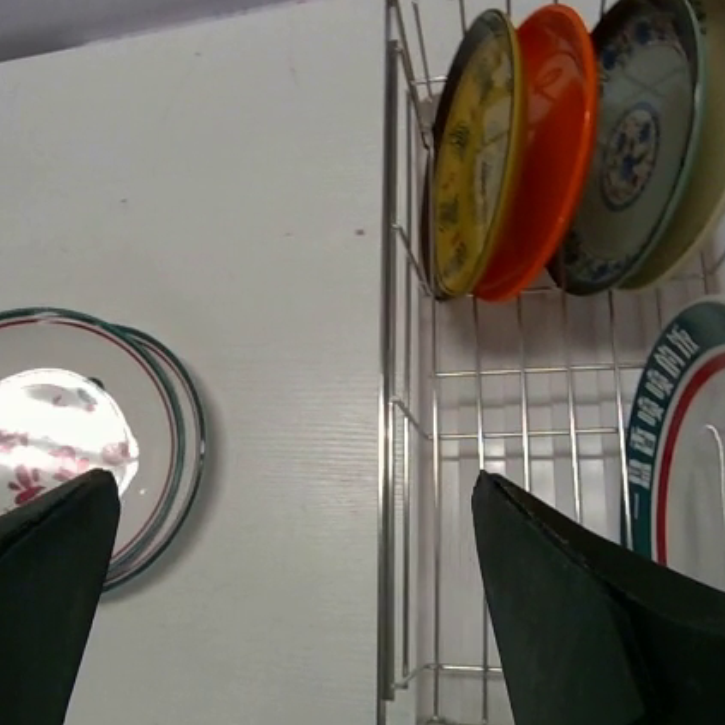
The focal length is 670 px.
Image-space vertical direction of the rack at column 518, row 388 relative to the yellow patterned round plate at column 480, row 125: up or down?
Down.
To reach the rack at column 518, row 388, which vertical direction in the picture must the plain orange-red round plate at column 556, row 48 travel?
Down.
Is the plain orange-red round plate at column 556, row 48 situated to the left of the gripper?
No.
